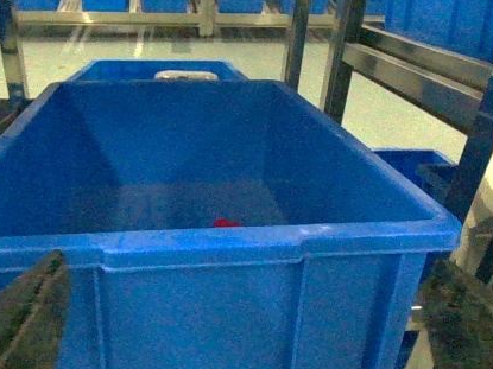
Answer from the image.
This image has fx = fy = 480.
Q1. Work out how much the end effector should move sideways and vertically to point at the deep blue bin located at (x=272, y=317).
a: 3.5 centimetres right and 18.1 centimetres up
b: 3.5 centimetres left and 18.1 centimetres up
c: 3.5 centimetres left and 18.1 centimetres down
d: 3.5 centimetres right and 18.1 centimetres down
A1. d

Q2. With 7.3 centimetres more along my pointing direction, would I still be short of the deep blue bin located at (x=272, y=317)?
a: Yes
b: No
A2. a

